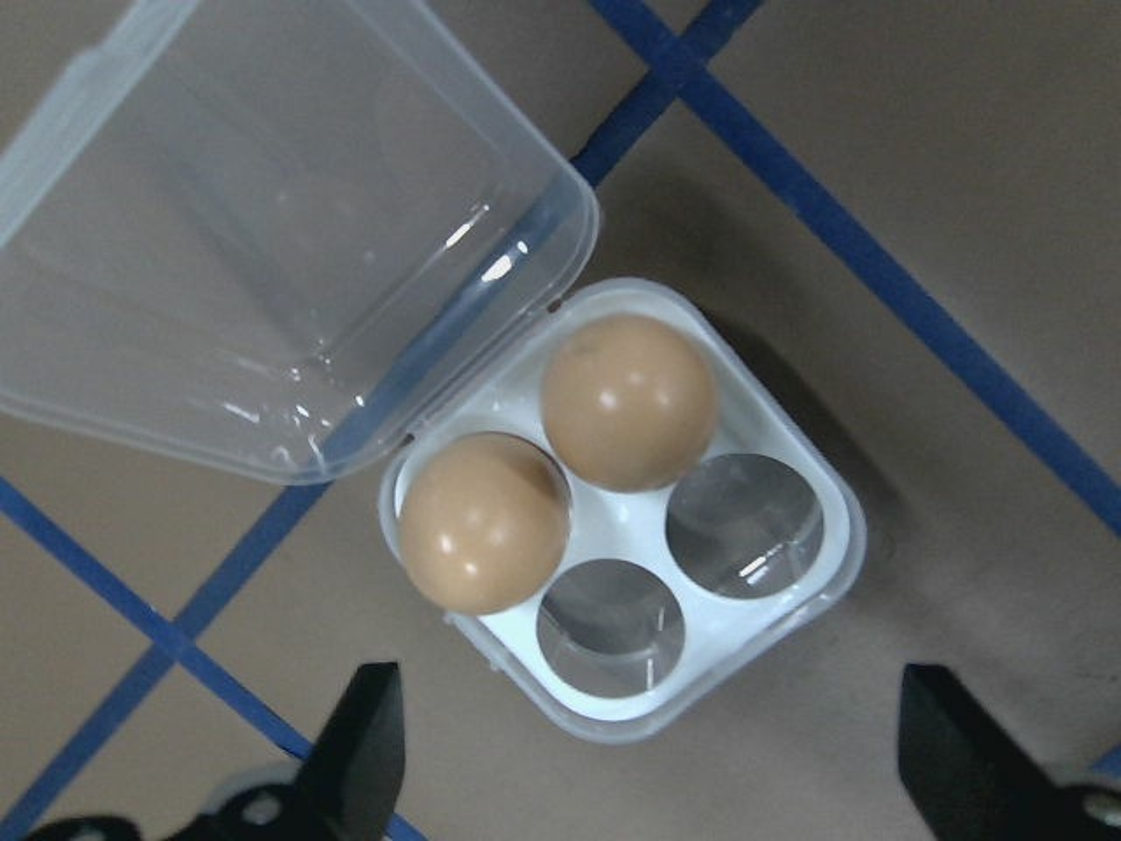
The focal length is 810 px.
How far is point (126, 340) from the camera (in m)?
0.245
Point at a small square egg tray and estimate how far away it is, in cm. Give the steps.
Pixel: (617, 526)
Endpoints: (489, 366), (743, 665)
Apparent size = √((743 - 489)² + (665 - 366)²) = 392 px
Actual size ≈ 10.4 cm
Depth = focal length · actual size / apparent size = 810 · 10.4 / 392 = 21.5 cm
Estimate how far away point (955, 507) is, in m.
0.236
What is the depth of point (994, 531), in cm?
23.7
